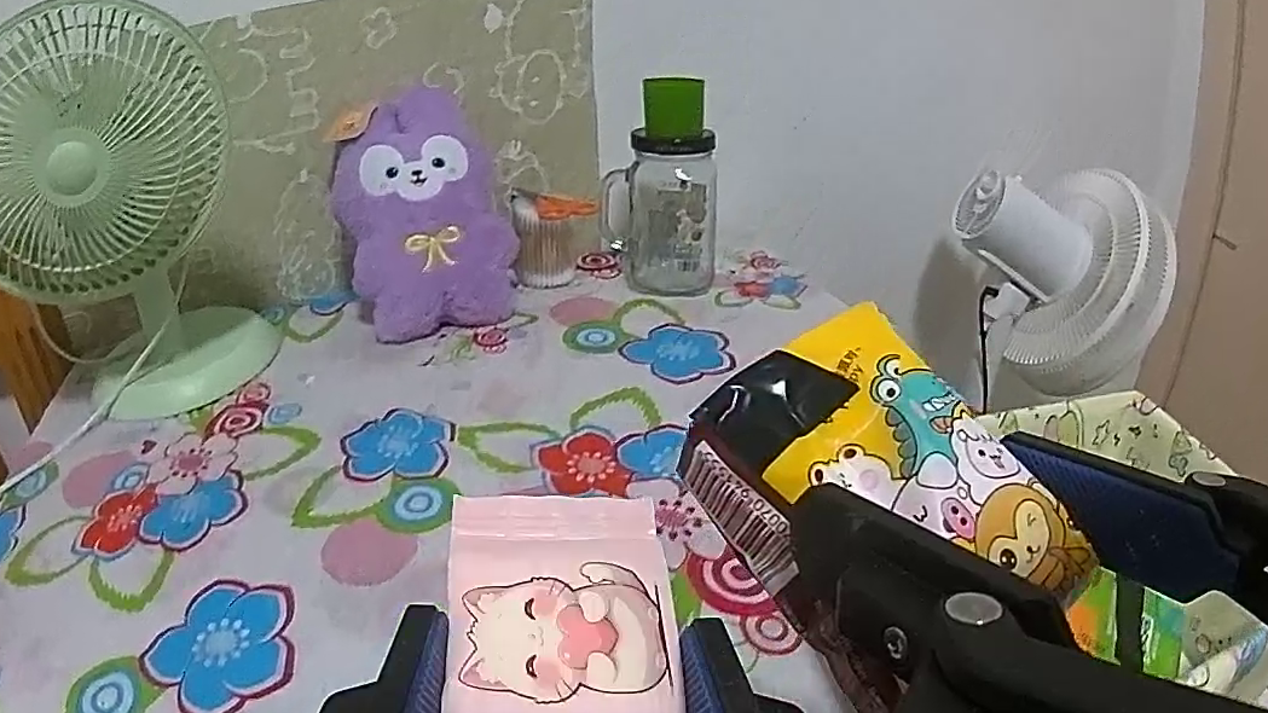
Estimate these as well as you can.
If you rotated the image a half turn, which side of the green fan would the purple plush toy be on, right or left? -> Left.
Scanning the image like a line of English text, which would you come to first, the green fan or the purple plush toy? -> The green fan.
